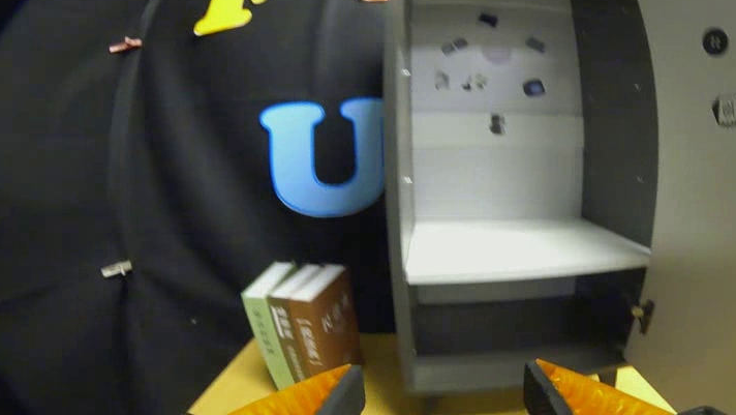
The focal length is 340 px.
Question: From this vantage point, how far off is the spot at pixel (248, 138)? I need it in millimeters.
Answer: 785 mm

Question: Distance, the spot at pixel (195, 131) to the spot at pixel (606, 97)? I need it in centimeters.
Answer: 94.8 cm

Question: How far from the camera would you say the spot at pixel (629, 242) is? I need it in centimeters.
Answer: 40.1 cm

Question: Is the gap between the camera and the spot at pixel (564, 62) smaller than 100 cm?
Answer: yes

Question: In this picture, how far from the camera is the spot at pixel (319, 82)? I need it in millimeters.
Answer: 756 mm

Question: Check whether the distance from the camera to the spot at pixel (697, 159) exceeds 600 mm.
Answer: no

